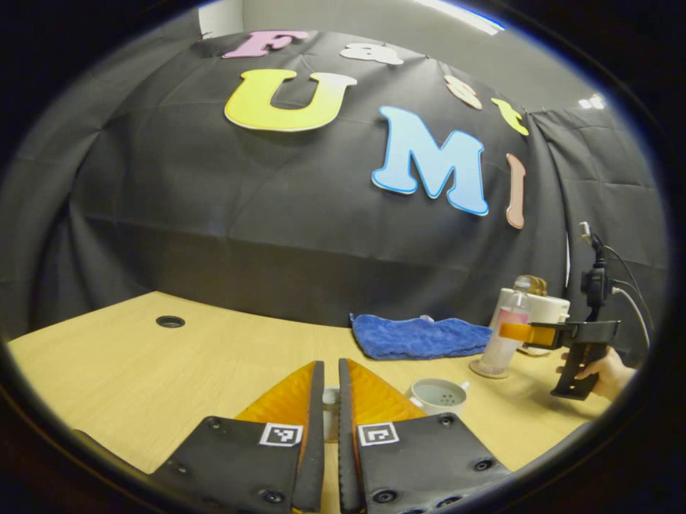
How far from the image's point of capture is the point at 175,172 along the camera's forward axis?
1.334ft

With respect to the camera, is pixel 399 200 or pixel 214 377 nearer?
pixel 214 377

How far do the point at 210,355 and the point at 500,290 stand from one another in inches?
31.02

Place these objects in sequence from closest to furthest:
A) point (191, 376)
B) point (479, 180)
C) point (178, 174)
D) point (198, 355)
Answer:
point (191, 376) → point (198, 355) → point (178, 174) → point (479, 180)

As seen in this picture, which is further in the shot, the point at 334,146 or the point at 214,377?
the point at 334,146

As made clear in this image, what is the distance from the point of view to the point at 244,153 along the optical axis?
0.451m

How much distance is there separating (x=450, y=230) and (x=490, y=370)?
16.42 inches

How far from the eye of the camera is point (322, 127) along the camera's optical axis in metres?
0.503

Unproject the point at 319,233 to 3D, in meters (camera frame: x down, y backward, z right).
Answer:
(-0.061, -0.509, -0.052)

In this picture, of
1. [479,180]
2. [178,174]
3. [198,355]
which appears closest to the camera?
[198,355]

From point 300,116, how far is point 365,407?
62.4cm

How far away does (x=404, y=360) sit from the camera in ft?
1.231

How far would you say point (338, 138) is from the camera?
0.513 m

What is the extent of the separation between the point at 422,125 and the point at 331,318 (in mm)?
682

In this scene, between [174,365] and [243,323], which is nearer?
[174,365]

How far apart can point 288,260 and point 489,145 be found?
789 millimetres

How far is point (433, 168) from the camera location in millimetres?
564

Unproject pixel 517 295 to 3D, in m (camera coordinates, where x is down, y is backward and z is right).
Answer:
(0.074, -0.317, 0.313)

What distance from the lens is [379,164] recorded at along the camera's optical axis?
53.9 cm

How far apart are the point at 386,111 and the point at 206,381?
2.647ft

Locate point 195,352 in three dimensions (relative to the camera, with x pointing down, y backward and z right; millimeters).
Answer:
(155, -251, -210)

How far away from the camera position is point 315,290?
20.39 inches

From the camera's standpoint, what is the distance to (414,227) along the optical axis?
0.561 m
